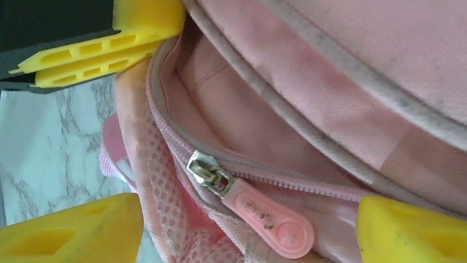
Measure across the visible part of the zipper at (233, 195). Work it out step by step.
Physical span ≈ 4.7 cm
Opposite edges: (187, 165), (311, 248)
Apparent span = sqrt((311 - 187)^2 + (248 - 165)^2) = 149 px
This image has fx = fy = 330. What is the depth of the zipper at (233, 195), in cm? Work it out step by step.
Depth = focal length * physical span / apparent span = 330 * 4.7 / 149 = 10.4 cm
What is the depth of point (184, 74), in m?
0.139
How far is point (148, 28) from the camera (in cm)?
11.8
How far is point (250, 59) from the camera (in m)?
0.114
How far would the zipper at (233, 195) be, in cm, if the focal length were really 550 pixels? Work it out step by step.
Depth = focal length * physical span / apparent span = 550 * 4.7 / 149 = 17.3 cm
